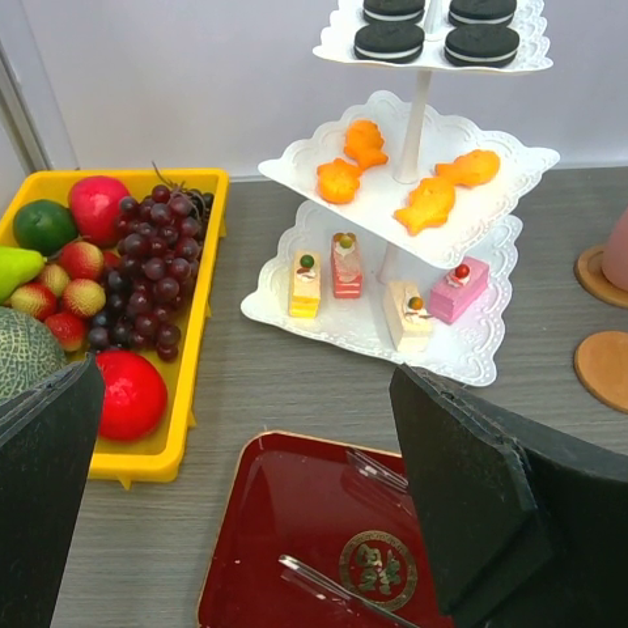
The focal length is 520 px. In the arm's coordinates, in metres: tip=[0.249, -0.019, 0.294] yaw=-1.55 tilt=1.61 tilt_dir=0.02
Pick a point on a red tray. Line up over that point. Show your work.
Red tray: at (302, 503)
Where the gripper would land: (278, 610)
Offset right in the image ~ 0.023 m
Offset up in the image ~ 0.076 m
Image right, in the arm's axes = (cos(yaw), sin(yaw)) = (cos(-1.55), sin(-1.55)) = (0.021, -1.000)
Image up, in the arm's axes = (-sin(yaw), cos(yaw)) = (1.000, 0.021)
Move = offset right * image right + offset up * image up = 0.023 * (0.021, -1.000) + 0.076 * (1.000, 0.021) = (0.076, -0.021) m
Goal = tip + move = (0.249, -0.019) + (0.076, -0.021) = (0.325, -0.040) m
Length of the move = sqrt(0.076**2 + (-0.021)**2) = 0.079 m
Lined up already (within 0.02 m)? 0.079 >= 0.02, so no
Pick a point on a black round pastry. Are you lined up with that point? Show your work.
Black round pastry: at (476, 45)
Where the gripper would land: (278, 610)
Offset right in the image ~ 0.143 m
Offset up in the image ~ 0.258 m
Image right, in the arm's axes = (cos(yaw), sin(yaw)) = (cos(-1.55), sin(-1.55)) = (0.021, -1.000)
Image up, in the arm's axes = (-sin(yaw), cos(yaw)) = (1.000, 0.021)
Move = offset right * image right + offset up * image up = 0.143 * (0.021, -1.000) + 0.258 * (1.000, 0.021) = (0.261, -0.138) m
Goal = tip + move = (0.249, -0.019) + (0.261, -0.138) = (0.510, -0.157) m
Length of the move = sqrt(0.261**2 + (-0.138)**2) = 0.295 m
Lined up (within 0.02 m)? 0.295 >= 0.02, so no
